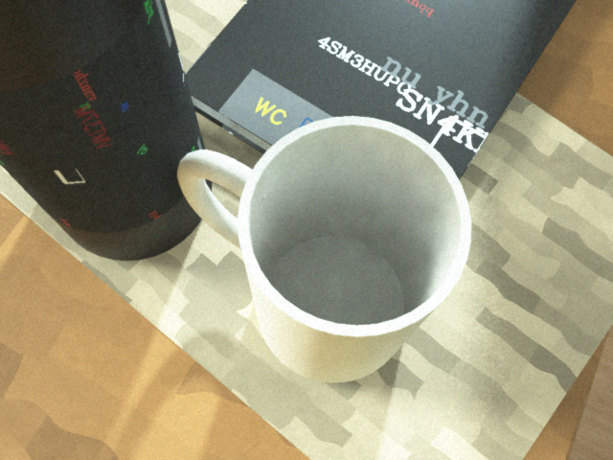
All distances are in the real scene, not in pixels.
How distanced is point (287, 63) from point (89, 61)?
0.550ft

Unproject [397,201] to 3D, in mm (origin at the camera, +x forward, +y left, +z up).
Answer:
(254, -34, 11)

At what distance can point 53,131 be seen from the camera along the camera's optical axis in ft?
0.638

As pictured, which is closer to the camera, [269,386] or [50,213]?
[50,213]

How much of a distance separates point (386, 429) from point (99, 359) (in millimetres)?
130

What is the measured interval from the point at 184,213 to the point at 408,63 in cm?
13.3

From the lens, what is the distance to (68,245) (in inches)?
12.42

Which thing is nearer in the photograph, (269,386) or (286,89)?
(269,386)

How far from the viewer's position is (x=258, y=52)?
333 mm

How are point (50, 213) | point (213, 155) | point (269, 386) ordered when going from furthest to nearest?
point (269, 386)
point (50, 213)
point (213, 155)

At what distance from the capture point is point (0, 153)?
0.214m

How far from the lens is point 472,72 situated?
1.089 feet

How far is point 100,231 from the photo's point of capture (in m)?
0.274

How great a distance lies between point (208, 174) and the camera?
0.742 ft

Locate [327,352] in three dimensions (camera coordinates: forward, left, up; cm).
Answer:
(22.2, -0.7, -4.0)

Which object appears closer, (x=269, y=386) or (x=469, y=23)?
(x=269, y=386)

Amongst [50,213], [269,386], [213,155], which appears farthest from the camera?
[269,386]

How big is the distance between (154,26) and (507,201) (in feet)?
0.652

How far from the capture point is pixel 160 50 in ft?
0.671

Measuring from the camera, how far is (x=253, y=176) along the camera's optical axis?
0.206 m

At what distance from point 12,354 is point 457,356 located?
0.648ft

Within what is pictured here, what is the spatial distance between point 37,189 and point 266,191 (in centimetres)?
8.3

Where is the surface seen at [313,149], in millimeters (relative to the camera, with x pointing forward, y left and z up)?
(224, -2, 27)
